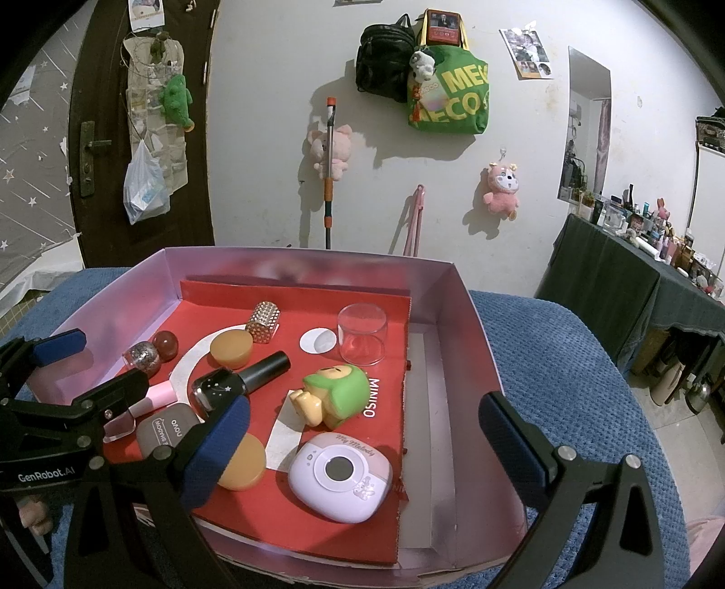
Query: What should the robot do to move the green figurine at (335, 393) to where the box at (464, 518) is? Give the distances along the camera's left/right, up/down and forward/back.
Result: 6.8 cm right / 6.2 cm down / 4.1 cm back
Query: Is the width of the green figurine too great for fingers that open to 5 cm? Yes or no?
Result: no
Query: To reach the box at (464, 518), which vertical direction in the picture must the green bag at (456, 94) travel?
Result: down
